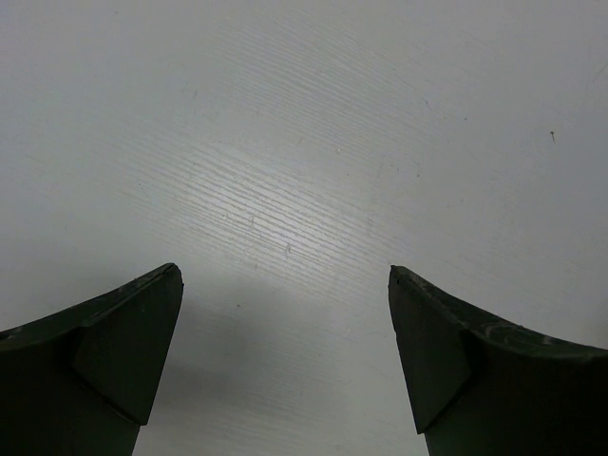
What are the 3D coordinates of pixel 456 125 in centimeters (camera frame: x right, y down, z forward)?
(13.0, -8.6, 30.2)

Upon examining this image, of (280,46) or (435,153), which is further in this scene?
(435,153)

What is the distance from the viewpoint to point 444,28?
30.5cm

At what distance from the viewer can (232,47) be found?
264mm

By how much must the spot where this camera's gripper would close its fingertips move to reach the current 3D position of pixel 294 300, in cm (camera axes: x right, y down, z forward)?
(0.3, 3.2, 11.2)

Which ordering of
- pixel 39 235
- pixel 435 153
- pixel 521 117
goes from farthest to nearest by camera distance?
1. pixel 521 117
2. pixel 435 153
3. pixel 39 235

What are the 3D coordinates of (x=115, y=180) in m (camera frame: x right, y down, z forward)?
(-0.118, -0.033, 0.240)

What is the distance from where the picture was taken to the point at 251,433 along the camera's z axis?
9.80 inches

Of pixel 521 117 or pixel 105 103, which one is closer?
pixel 105 103

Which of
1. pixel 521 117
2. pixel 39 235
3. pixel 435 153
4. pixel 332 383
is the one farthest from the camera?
pixel 521 117

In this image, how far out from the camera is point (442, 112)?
11.80 inches

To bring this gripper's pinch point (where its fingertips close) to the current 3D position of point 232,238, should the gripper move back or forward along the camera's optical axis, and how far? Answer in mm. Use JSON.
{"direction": "forward", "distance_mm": 105}

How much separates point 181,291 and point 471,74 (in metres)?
0.29

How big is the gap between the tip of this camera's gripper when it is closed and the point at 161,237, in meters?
0.13

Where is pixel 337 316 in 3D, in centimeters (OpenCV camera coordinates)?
(2.9, 6.1, 26.8)

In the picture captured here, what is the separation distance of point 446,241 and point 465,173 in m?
0.06

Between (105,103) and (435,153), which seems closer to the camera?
(105,103)

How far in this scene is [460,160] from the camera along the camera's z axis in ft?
0.99

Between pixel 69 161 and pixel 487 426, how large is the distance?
0.845ft

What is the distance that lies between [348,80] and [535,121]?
0.17 metres

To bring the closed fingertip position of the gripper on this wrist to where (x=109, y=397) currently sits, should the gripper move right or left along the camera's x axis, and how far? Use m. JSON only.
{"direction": "left", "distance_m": 0.042}

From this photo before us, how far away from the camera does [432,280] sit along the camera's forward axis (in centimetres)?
28.8

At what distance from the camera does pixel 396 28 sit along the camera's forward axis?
295 millimetres

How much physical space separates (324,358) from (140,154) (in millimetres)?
188

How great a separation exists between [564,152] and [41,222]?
1.351ft

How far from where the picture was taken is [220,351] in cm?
24.8

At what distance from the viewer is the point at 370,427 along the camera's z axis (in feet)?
0.88
